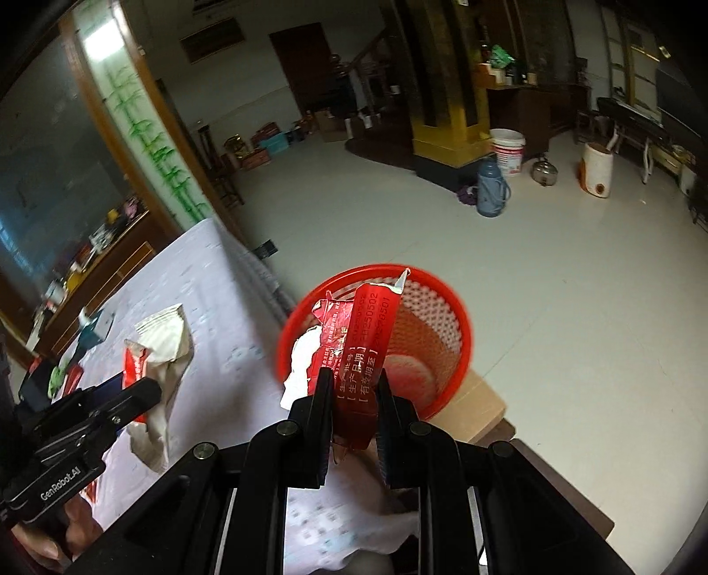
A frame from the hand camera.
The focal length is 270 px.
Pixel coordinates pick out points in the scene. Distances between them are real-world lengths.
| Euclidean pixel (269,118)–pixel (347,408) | 4.91 m |
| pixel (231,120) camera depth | 3.37 m |
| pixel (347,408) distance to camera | 0.10 m |
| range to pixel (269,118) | 3.62 m |
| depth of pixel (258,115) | 3.52 m |
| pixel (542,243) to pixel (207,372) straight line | 1.66 m |
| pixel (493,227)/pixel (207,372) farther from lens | Pixel (493,227) |
